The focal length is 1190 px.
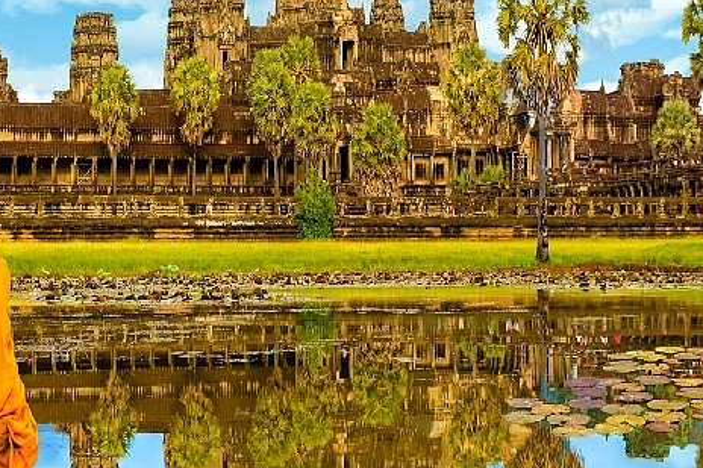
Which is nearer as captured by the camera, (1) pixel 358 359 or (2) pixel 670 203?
(1) pixel 358 359

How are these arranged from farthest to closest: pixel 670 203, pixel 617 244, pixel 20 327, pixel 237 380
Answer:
pixel 670 203 > pixel 617 244 > pixel 20 327 > pixel 237 380

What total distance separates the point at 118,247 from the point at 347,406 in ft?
91.3

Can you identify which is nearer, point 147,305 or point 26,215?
point 147,305

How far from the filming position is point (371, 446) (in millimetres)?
10412

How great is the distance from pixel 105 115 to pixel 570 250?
4446cm

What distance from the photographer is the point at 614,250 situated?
1538 inches

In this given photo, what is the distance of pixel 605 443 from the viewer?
10.7 meters

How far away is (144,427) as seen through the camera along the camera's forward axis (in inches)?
444

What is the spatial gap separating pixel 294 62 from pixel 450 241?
3591 centimetres

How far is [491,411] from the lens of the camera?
12008 mm

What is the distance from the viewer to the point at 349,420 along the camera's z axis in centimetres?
1154

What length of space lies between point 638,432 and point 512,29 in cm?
2979

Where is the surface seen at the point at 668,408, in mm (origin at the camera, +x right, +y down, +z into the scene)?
(3139, 1724, 11928)

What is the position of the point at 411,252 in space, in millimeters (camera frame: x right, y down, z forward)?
(1876, 571, 37488)

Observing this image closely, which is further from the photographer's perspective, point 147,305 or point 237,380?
point 147,305

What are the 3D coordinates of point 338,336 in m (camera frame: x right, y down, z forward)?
(-0.20, 1.57, 18.17)

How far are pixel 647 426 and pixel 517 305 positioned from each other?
1251 cm

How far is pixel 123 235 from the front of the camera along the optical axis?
4436cm

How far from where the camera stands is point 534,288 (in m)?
28.1

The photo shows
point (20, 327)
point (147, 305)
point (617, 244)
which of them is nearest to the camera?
point (20, 327)

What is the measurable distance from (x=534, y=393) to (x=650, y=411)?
1.60m

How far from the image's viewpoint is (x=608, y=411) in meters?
11.9
